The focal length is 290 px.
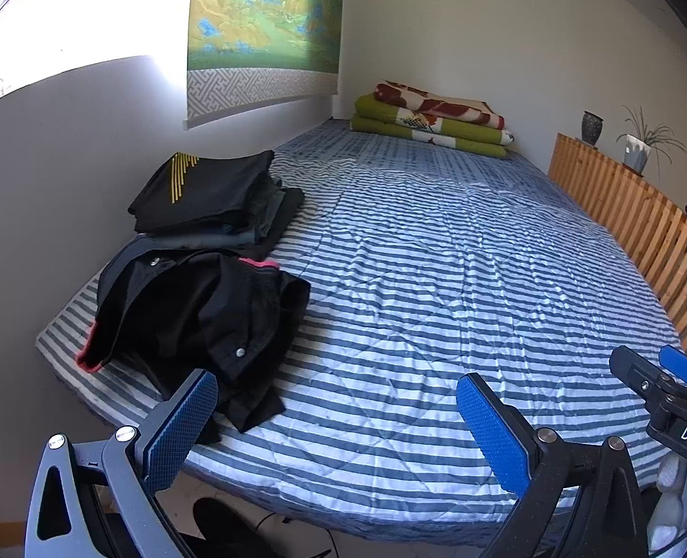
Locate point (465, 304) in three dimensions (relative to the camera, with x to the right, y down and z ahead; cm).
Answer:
(18.7, 3.8, 41.7)

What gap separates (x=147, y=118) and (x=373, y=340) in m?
0.642

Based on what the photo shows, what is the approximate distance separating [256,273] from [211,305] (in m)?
0.067

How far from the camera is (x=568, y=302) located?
427 mm

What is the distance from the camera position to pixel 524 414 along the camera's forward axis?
27.0cm

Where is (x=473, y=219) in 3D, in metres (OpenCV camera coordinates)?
(0.315, -0.145, 0.646)

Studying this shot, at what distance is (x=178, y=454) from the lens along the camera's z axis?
0.229ft

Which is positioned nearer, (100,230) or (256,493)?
(256,493)

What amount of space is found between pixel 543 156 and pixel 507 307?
1.862 meters

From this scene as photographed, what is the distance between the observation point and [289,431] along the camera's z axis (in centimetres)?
26.1

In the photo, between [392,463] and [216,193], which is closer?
[392,463]

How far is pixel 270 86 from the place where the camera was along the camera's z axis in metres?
0.878

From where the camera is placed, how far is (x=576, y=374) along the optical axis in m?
0.307

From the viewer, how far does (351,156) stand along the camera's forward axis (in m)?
1.031

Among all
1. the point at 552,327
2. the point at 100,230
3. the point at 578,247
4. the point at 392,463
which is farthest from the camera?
the point at 578,247

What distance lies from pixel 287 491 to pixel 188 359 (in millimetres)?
174

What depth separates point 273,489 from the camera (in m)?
0.207

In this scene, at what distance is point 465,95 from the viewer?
1.504 meters

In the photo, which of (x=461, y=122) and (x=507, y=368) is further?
(x=461, y=122)

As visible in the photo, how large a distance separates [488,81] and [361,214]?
1653mm

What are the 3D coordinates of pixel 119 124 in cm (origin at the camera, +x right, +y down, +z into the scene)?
(-44.9, -31.9, 39.4)

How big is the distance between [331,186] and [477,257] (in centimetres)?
42.6

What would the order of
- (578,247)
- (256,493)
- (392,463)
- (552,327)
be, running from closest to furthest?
1. (256,493)
2. (392,463)
3. (552,327)
4. (578,247)
